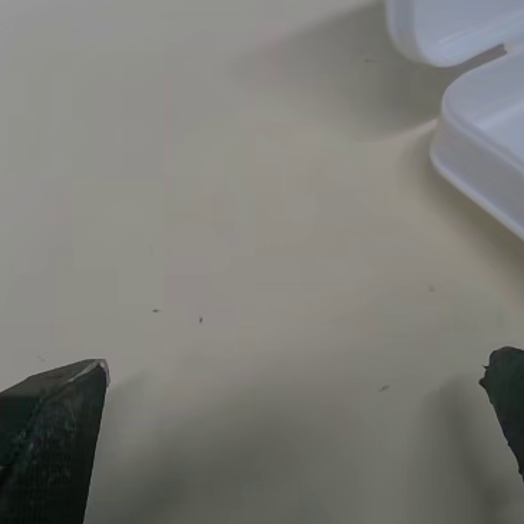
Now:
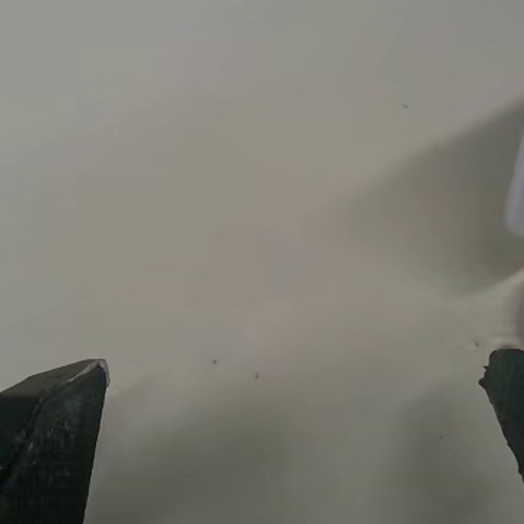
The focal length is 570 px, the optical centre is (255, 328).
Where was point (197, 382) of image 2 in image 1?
[141, 327]
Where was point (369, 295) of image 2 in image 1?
[324, 241]
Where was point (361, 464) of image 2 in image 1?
[302, 406]
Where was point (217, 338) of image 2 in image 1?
[165, 284]
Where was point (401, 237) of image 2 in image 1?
[360, 185]
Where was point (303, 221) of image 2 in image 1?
[261, 171]
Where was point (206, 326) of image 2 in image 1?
[154, 273]
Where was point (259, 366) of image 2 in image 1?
[205, 311]
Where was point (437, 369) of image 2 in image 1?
[389, 314]
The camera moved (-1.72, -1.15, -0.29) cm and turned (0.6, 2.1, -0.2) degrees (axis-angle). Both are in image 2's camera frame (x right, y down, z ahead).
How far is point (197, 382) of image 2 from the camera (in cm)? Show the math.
Same point in image 1: (141, 327)
Lens distortion: small
Corrected for the turn = (141, 327) rotated by (-0.6, -2.1, 0.2) degrees = (119, 333)
Disparity in x = 119 - 197 = -78 px
Pixels from centre = 119 - 255 = -136 px
Depth = (focal length * move right - pixels from centre * move ahead) / disparity = (570 * (-1.72) - (-136) * (-0.29)) / (-78) = (-980.4 - 39.44) / (-78) = -1019.84 / (-78) = 13.1 cm
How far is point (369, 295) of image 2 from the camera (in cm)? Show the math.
Same point in image 1: (324, 241)
Lens distortion: small
Corrected for the turn = (324, 241) rotated by (-0.6, -2.1, 0.2) degrees = (303, 248)
Disparity in x = 303 - 369 = -66 px
Pixels from centre = 303 - 255 = 48 px
Depth = (focal length * move right - pixels from centre * move ahead) / disparity = (570 * (-1.72) - 48 * (-0.29)) / (-66) = (-980.4 - (-13.92)) / (-66) = -966.48 / (-66) = 14.6 cm
